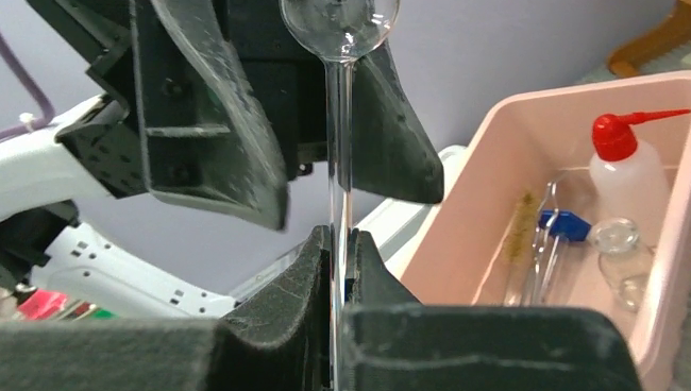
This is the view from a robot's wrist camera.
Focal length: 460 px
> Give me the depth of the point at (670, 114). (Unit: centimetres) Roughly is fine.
37
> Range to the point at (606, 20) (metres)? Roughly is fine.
0.69
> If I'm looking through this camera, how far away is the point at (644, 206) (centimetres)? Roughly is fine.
41
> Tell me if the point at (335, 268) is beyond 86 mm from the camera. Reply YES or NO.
YES
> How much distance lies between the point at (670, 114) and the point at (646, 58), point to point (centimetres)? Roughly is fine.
32
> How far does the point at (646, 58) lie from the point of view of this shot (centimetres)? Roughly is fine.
63
